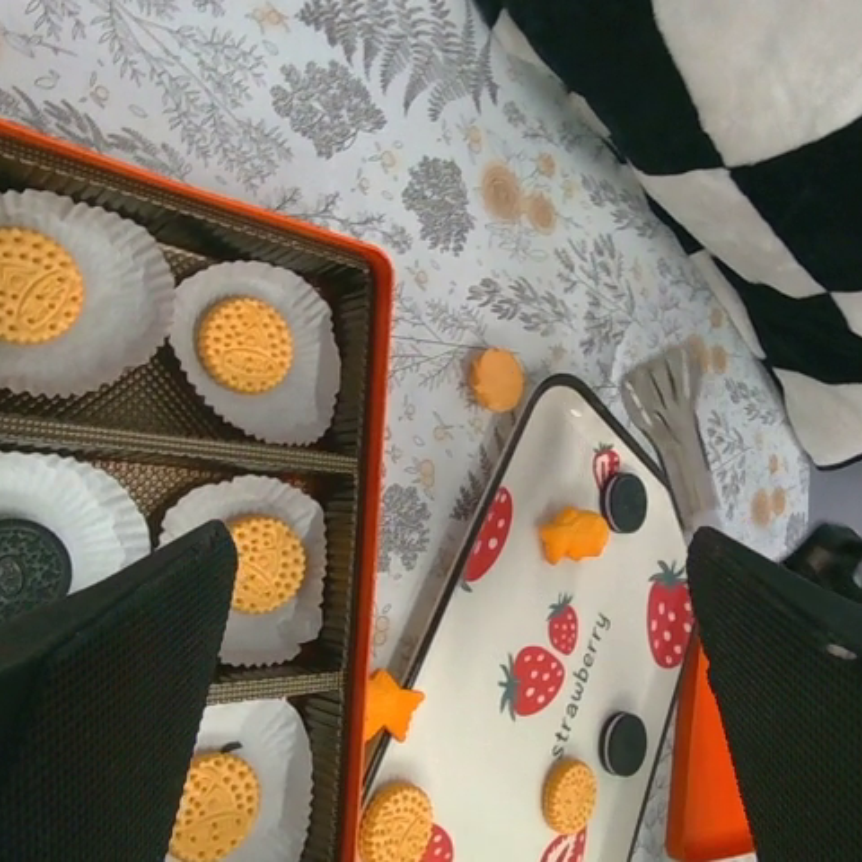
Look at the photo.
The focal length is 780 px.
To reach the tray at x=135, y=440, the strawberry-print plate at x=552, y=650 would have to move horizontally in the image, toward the left.
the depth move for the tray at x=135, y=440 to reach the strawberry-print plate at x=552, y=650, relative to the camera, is farther
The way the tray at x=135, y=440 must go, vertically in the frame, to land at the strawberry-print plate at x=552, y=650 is down.
